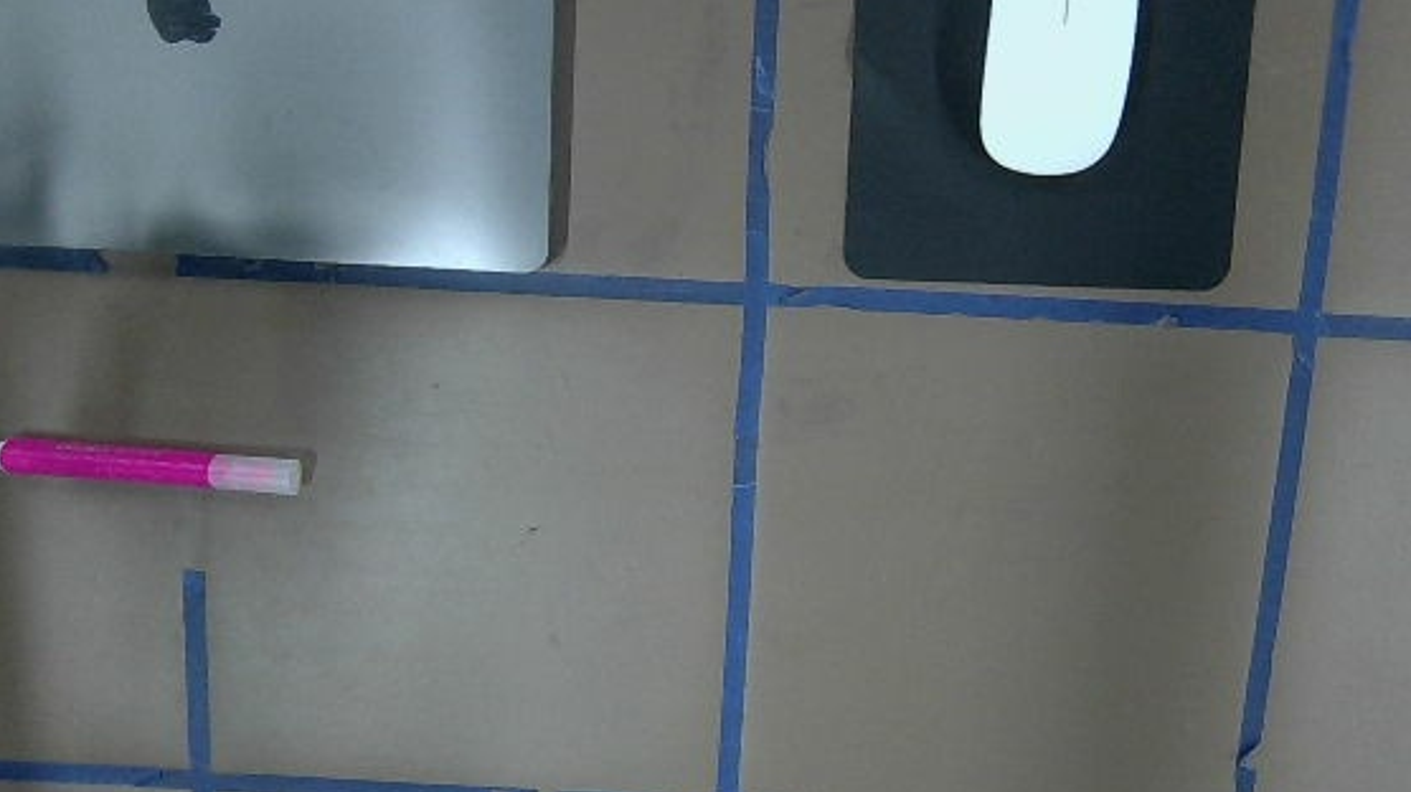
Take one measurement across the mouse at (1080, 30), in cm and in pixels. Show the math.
Actual span ≈ 5.9 cm
Endpoints: (990, 22), (1136, 36)
Apparent span = √((1136 − 990)² + (36 − 22)²) = 147 px
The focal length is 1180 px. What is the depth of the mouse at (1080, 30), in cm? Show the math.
Depth = focal length × actual span / apparent span = 1180 × 5.9 / 147 = 47.4 cm
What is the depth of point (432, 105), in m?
0.49
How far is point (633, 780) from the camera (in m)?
0.55
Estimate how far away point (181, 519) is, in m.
0.53
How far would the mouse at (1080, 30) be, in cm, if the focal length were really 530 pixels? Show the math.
Depth = focal length × actual span / apparent span = 530 × 5.9 / 147 = 21.3 cm
